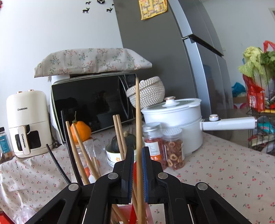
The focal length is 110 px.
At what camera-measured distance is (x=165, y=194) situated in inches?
2.65

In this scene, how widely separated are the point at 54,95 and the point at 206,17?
1.424 meters

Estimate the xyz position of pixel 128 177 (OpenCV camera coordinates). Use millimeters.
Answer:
(-7, 43, 80)

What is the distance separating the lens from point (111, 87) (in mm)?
600

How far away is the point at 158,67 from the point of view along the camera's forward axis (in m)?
0.770

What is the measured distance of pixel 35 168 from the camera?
0.377 m

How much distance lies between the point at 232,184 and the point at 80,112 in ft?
1.919

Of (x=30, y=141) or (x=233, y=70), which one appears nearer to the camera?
(x=30, y=141)

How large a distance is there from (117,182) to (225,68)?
1.422 m

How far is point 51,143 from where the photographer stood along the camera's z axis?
1.605ft

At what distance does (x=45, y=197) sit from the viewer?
36.2 cm

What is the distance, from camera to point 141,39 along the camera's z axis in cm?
80.7

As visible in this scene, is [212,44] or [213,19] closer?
[212,44]

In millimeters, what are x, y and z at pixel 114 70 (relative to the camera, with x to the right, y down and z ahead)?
(-118, -221, 592)

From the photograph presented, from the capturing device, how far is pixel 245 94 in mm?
1830

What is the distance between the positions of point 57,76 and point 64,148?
12.32 inches

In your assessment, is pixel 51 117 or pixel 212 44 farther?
pixel 212 44

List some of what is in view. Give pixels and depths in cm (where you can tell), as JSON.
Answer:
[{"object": "wooden chopstick", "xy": [138, 120]}, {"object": "white pot", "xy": [173, 119], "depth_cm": 37.9}]
